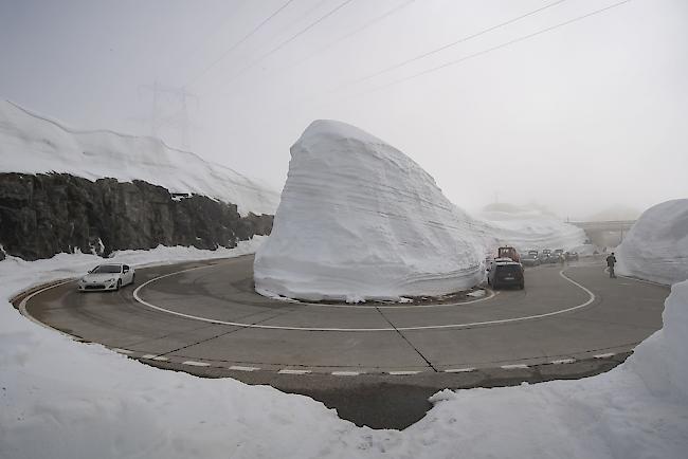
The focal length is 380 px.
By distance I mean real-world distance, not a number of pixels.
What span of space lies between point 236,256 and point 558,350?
3847cm

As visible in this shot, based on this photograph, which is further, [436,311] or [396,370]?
[436,311]

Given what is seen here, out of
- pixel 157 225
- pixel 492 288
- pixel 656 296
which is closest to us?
pixel 656 296

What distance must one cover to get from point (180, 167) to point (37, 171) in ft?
74.7

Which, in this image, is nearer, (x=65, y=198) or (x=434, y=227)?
(x=434, y=227)

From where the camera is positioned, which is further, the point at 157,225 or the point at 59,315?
the point at 157,225

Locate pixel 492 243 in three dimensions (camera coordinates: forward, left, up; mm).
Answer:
(45156, -17631, -1694)

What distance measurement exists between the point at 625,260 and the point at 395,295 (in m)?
21.2

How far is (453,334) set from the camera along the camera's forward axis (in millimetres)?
9359

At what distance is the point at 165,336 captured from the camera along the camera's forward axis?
29.8 feet

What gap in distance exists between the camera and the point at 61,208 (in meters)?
27.3

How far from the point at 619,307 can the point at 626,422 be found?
11.5 m

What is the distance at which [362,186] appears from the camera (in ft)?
60.9

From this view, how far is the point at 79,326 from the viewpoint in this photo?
32.8ft

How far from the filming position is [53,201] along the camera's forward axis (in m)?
27.0

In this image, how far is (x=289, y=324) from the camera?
1069cm

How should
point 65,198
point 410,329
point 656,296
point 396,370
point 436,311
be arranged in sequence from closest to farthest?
point 396,370 → point 410,329 → point 436,311 → point 656,296 → point 65,198

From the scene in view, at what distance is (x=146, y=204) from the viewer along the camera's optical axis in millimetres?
36031

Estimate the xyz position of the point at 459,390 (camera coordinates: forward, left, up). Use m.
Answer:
(5.57, -1.70, -2.36)

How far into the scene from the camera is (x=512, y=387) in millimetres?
5492

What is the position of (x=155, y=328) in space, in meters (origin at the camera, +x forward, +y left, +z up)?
(9.98, 4.95, -2.59)

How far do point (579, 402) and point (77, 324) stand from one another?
1151 cm

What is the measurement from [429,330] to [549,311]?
17.4 feet
